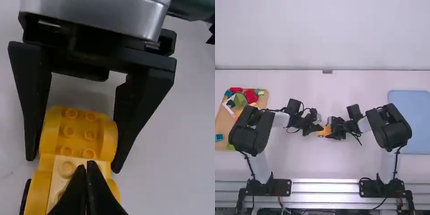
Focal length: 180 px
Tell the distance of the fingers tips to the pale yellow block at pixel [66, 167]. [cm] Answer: 1.5
